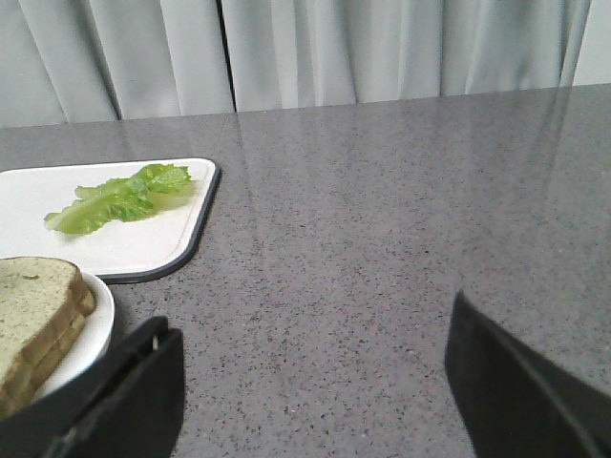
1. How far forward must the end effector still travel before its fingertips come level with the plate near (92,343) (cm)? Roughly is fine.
20 cm
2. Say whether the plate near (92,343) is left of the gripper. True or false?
true
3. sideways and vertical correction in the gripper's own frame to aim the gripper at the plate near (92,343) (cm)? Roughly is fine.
16 cm to the left; 14 cm down
